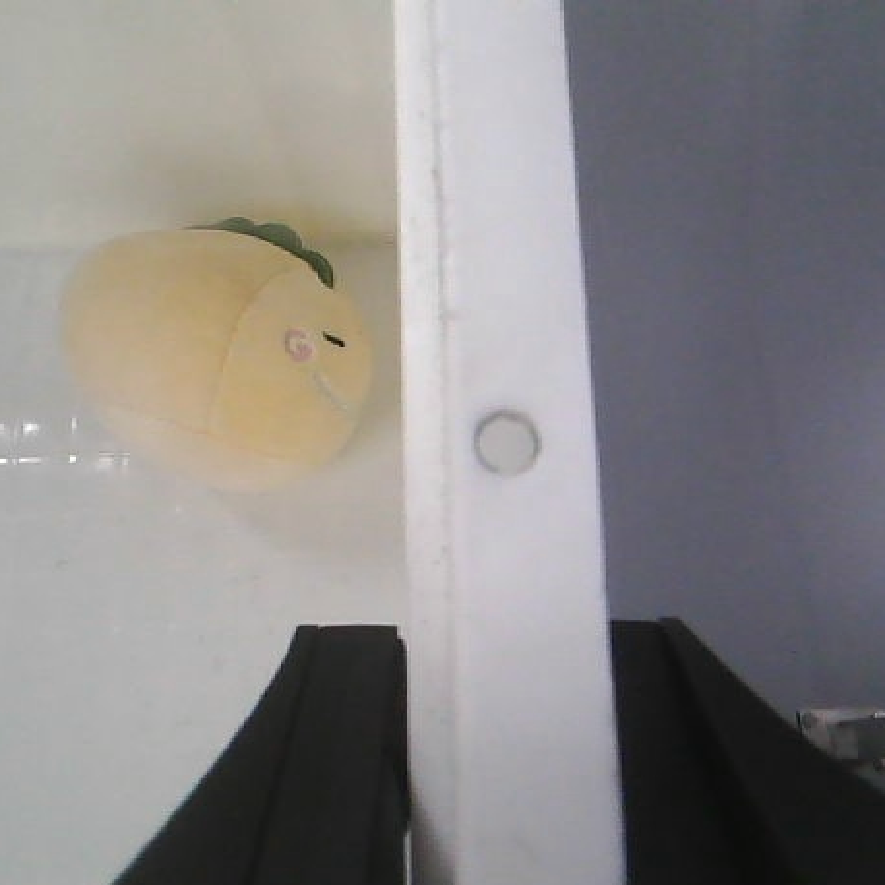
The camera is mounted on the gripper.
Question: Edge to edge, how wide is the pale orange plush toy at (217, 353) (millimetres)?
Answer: 84 mm

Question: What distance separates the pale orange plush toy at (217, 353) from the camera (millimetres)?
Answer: 269 mm

